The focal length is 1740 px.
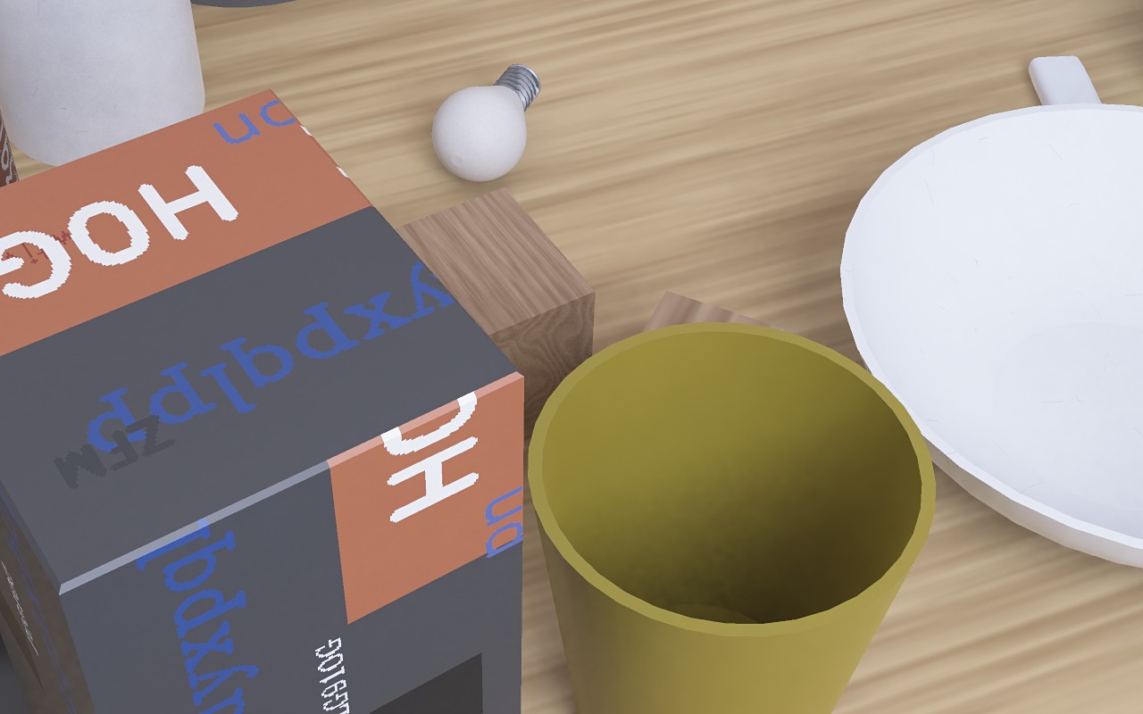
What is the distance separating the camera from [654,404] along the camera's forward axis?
0.408 m

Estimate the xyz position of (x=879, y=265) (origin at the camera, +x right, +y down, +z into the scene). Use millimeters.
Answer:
(88, -26, 500)

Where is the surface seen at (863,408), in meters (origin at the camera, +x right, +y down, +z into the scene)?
(0.066, 0.012, 0.391)

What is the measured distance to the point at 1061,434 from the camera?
0.497m

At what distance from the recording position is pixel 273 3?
63.6cm

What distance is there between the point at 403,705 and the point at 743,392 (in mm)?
150

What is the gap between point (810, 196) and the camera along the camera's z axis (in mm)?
571

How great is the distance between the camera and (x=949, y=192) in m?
0.523

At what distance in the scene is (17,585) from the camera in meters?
0.261

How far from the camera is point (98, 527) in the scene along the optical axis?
224 mm

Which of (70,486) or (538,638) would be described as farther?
(538,638)

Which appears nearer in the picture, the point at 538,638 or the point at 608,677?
the point at 608,677

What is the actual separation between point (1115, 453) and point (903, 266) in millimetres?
80

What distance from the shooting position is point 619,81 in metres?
0.611

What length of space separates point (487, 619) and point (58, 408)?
0.262ft

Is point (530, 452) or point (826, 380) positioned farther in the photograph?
point (826, 380)

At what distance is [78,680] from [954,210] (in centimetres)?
35.0
